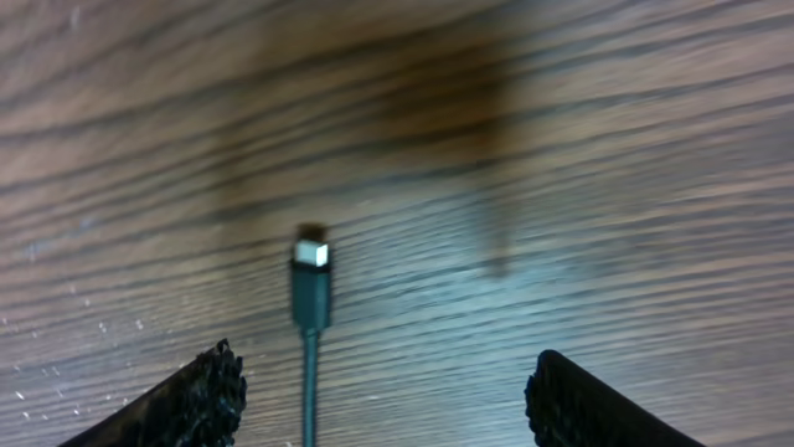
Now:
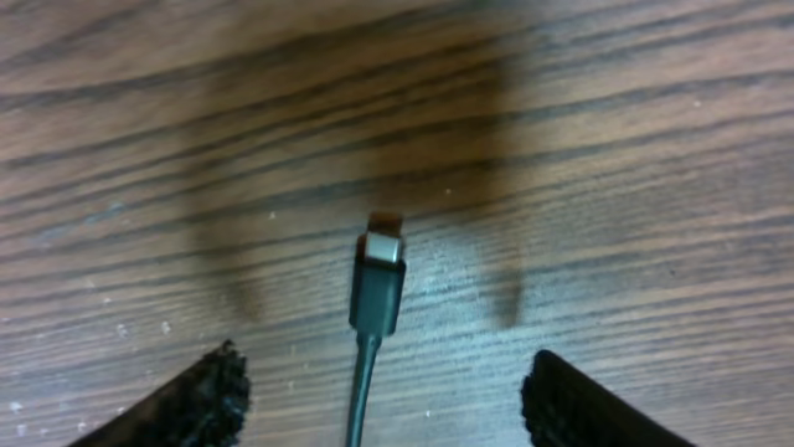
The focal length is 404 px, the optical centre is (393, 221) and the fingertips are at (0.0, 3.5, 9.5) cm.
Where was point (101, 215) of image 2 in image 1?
[76, 231]
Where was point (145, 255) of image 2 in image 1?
[117, 263]
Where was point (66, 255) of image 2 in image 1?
[50, 265]
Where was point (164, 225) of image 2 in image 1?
[131, 237]
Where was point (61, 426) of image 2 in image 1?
[60, 412]
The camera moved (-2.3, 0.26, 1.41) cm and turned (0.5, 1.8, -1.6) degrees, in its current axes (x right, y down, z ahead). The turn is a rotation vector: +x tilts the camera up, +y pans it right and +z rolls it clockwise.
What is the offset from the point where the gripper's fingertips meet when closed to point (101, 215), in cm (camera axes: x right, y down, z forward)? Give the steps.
Match in image 1: (76, 231)
Lens distortion: small
With the camera's turn undone = (76, 231) rotated by (-0.5, -1.8, 1.6) degrees = (55, 226)
Disparity in x = 55 − 101 = -46 px
Pixels from centre = 55 − 393 = -338 px
Depth = (focal length × move right − pixels from centre × move ahead) ÷ disparity = (404 × (-2.3) − (-338) × 1.41) ÷ (-46) = (-929.2 − (-476.58)) ÷ (-46) = -452.62 ÷ (-46) = 9.8 cm
Right of the camera = (x − centre x) × depth ÷ focal length = (101 − 393) × 9.8 ÷ 404 = -7.1 cm
Down from the camera = (y − centre y) × depth ÷ focal length = (215 − 221) × 9.8 ÷ 404 = -0.1 cm
From the fingertips = (right, down, depth) − fingertips = (-7.1, -0.1, 9.8) − (0.0, 3.5, 9.5) = (-7.1, -3.6, 0.3) cm
Between the fingers? no
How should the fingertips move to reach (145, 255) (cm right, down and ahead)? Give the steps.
Match in image 1: (117, 263)
Lens distortion: small
With the camera's turn undone = (117, 263) rotated by (-0.5, -1.8, 1.6) degrees = (97, 259)
Disparity in x = 97 − 145 = -48 px
Pixels from centre = 97 − 393 = -296 px
Depth = (focal length × move right − pixels from centre × move ahead) ÷ disparity = (404 × (-2.3) − (-296) × 1.41) ÷ (-48) = (-929.2 − (-417.36)) ÷ (-48) = -511.84 ÷ (-48) = 10.7 cm
Right of the camera = (x − centre x) × depth ÷ focal length = (145 − 393) × 10.7 ÷ 404 = -6.6 cm
Down from the camera = (y − centre y) × depth ÷ focal length = (255 − 221) × 10.7 ÷ 404 = 0.9 cm
From the fingertips = (right, down, depth) − fingertips = (-6.6, 0.9, 10.7) − (0.0, 3.5, 9.5) = (-6.6, -2.6, 1.2) cm
Between the fingers? no
